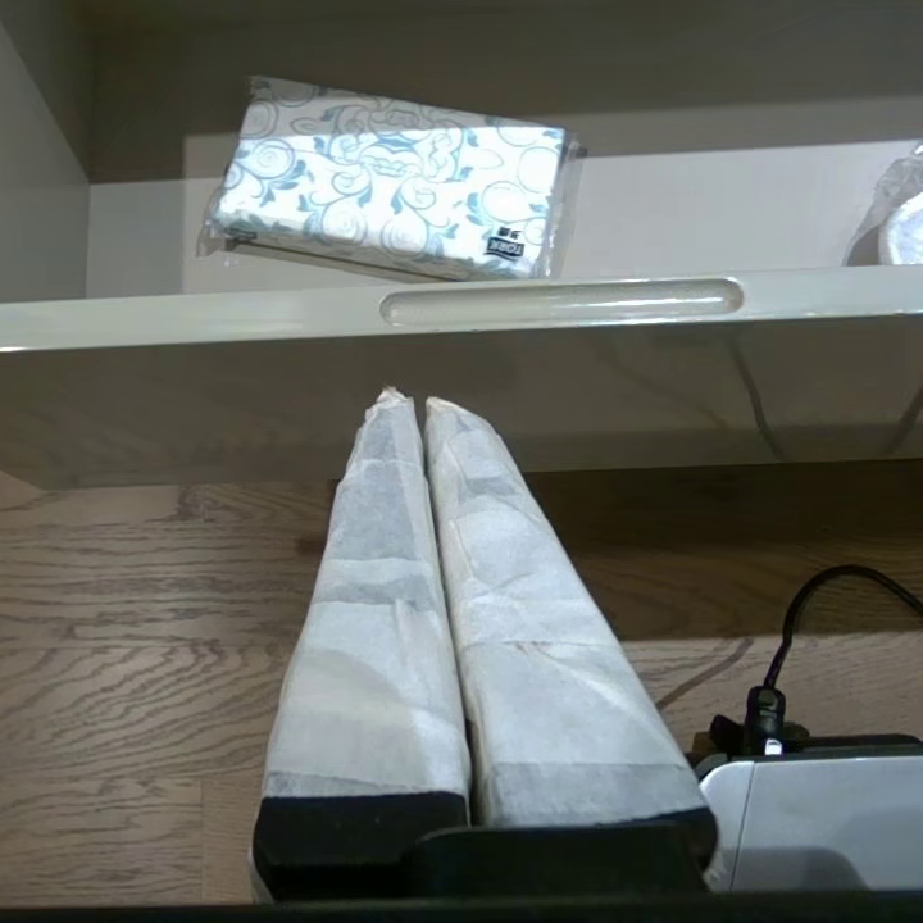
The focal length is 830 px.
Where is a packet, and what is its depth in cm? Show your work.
Position in the image: (396, 180)
Opposite edges: (230, 160), (557, 217)
Apparent size = √((557 - 230)² + (217 - 160)²) = 332 px
Physical size ≈ 19.8 cm
Depth = focal length × physical size / apparent size = 830 × 19.8 / 332 = 49.5 cm
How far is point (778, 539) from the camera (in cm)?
85.9
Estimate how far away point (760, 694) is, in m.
0.625
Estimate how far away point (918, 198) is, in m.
0.484
